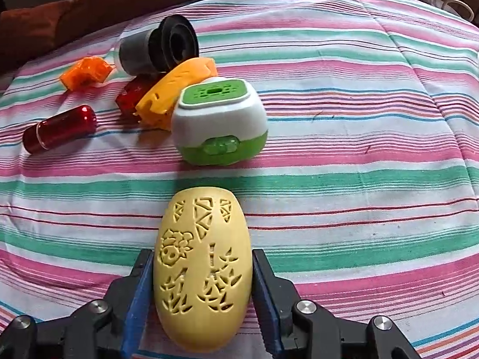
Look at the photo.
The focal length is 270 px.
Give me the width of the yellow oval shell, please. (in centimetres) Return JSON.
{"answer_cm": 4.0}
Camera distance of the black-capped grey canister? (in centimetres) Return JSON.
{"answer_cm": 18.7}
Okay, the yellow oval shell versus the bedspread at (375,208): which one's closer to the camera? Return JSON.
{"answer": "yellow oval shell"}
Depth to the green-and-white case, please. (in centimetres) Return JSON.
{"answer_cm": 12.3}
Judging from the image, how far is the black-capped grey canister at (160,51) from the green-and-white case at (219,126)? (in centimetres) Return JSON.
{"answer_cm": 10.8}
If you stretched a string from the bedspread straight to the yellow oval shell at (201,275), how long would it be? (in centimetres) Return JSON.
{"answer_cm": 10.3}
